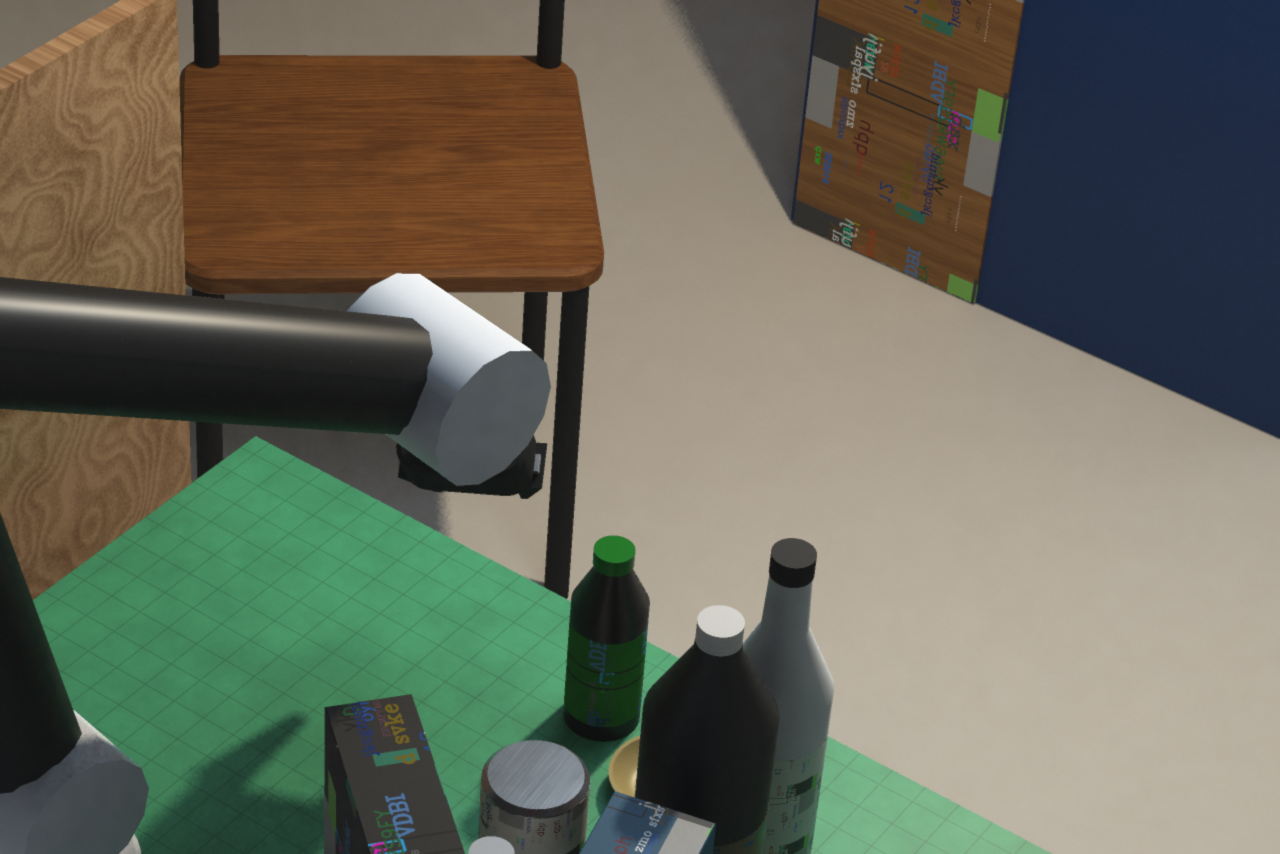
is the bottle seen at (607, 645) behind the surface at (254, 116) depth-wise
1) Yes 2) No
2
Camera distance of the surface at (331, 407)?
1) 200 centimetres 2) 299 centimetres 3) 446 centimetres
1
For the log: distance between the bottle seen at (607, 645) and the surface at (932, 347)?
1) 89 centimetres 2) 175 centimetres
2
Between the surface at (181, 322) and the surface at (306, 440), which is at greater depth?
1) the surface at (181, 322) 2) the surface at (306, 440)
2
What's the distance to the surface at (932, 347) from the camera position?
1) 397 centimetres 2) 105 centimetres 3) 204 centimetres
1
